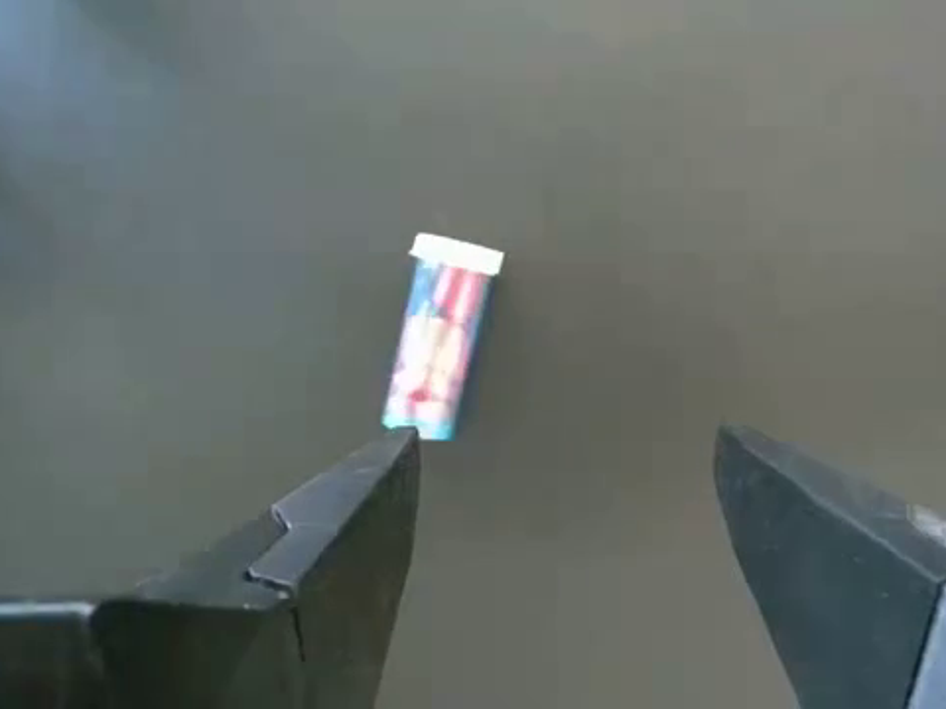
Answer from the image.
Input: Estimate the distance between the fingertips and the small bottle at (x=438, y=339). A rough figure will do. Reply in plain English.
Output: Distance from the fingertips to the small bottle at (x=438, y=339): 4 inches.
